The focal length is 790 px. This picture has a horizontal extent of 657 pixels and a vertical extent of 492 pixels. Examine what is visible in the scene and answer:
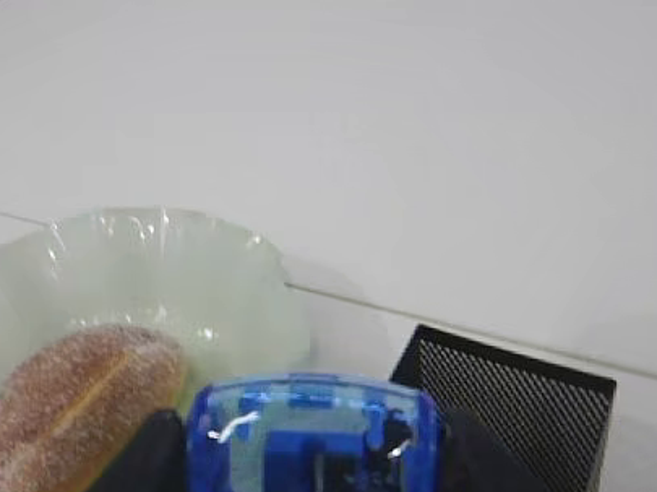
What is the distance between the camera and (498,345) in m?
0.424

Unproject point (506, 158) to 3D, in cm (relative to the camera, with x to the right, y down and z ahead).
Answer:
(12.0, -5.9, 54.1)

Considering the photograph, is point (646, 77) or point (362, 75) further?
point (362, 75)

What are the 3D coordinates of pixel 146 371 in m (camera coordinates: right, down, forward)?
(-0.086, 0.059, 0.373)

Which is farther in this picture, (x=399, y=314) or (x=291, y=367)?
(x=399, y=314)

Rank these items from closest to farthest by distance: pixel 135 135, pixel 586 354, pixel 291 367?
pixel 291 367, pixel 586 354, pixel 135 135

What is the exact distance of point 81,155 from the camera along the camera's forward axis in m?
0.620

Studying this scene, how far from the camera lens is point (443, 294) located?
456 millimetres

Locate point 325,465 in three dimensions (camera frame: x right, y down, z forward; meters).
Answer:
(0.000, 0.030, 0.107)

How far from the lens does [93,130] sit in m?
0.646

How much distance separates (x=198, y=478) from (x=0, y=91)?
2.277ft

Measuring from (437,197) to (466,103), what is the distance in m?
0.111

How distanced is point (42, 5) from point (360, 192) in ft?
1.650

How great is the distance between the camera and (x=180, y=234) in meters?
0.452

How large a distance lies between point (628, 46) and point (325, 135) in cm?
24.4

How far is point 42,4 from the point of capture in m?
0.854

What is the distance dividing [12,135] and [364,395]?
24.46 inches

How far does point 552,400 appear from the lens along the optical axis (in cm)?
28.3

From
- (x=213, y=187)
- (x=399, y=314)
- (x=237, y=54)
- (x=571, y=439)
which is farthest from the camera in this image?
(x=237, y=54)

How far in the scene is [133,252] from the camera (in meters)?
0.458

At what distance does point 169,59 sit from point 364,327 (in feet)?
1.253

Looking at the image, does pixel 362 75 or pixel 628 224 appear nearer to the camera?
pixel 628 224

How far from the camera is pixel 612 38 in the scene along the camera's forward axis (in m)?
0.633
